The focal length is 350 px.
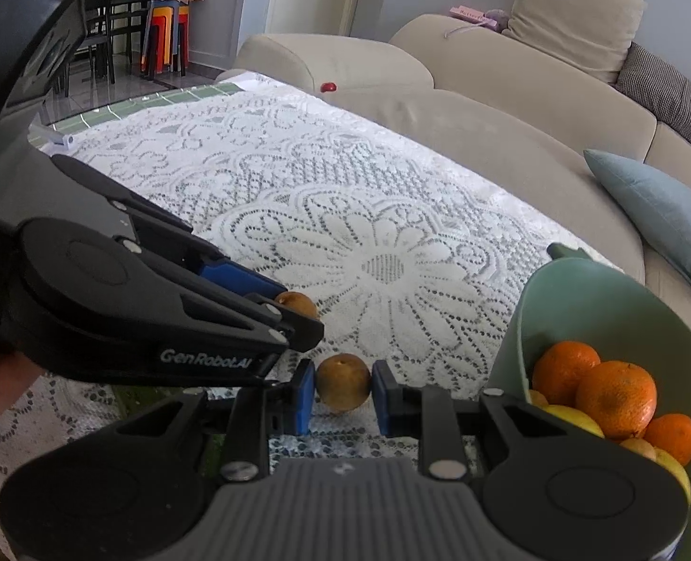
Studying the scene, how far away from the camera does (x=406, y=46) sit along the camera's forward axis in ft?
3.577

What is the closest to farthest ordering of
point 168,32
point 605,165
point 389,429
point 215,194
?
point 389,429
point 215,194
point 605,165
point 168,32

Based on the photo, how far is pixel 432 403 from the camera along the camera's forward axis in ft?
0.288

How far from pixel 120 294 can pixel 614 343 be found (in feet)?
0.868

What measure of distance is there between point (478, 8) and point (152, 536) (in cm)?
155.7

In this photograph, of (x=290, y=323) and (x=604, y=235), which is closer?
(x=290, y=323)

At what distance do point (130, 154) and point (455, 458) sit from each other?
1.346ft

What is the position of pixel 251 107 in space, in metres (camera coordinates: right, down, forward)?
(-0.142, -0.264, 0.483)

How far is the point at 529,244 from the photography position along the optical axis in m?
0.341

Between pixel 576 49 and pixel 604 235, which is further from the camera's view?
pixel 576 49

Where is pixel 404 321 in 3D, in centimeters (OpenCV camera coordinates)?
(3.8, 2.6, 22.5)

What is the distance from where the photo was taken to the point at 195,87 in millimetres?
545

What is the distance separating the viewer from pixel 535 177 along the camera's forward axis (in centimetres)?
50.7

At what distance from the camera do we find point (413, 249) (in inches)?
11.14

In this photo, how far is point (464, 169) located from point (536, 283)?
35.3 centimetres

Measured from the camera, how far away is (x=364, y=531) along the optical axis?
40mm

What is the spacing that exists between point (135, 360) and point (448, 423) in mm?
72

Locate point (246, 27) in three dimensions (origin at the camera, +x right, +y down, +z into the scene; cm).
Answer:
(-63.3, -163.8, 180.4)

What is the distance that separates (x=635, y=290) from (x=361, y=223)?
0.220m

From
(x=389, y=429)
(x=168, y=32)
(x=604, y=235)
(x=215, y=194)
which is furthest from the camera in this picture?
(x=168, y=32)

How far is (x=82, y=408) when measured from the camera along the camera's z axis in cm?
13.4

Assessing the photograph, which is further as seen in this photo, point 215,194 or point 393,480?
point 215,194

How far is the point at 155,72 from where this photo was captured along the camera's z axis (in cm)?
200.0
